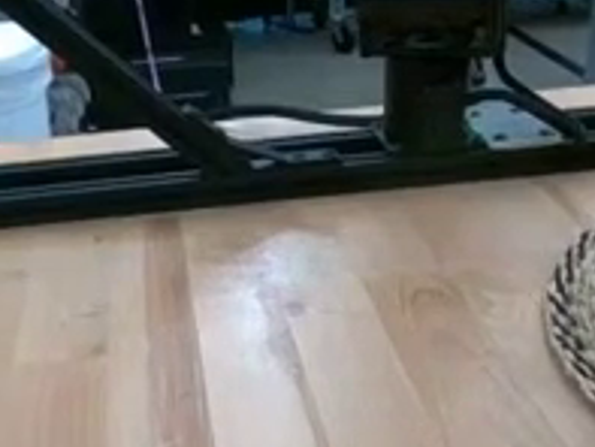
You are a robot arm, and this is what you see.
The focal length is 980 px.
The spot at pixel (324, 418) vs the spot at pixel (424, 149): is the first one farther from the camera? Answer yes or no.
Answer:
no
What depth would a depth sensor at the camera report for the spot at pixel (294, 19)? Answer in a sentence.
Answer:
The depth is 401.9 cm.
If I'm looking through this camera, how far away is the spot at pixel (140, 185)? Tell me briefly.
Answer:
63.7 cm from the camera.
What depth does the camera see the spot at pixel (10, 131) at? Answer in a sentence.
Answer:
It's roughly 226.2 cm from the lens.
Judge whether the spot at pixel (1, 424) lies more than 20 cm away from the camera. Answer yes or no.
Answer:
yes
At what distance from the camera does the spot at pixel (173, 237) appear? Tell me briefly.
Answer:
60.3 cm or so.
